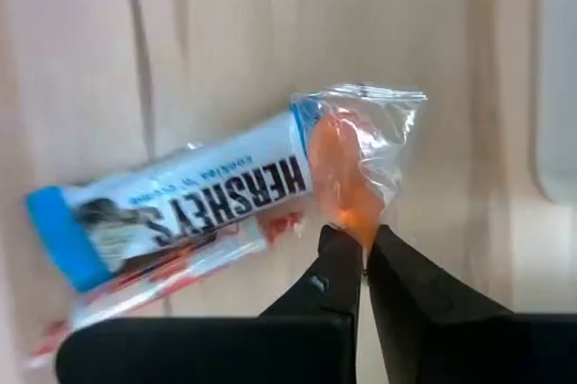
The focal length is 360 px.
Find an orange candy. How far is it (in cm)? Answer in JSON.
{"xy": [353, 205], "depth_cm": 10.9}
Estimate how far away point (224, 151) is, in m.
0.112
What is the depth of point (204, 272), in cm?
11.6
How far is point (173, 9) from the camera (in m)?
0.113
